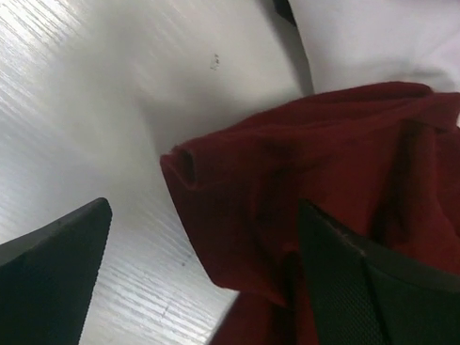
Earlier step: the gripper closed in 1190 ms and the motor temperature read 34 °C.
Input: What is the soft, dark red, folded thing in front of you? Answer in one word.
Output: Cloth
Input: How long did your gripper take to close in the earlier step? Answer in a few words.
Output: 1190 ms
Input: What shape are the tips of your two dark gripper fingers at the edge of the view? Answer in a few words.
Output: Blunt with rounded corners
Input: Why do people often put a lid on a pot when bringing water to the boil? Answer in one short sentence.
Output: A lid traps heat so the water boils sooner.
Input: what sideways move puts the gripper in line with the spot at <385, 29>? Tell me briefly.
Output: Roughly 7.1 centimeters right for the spot at <385, 29>.
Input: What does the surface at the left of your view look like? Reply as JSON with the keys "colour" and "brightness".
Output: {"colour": "whitish grey", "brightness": "light"}
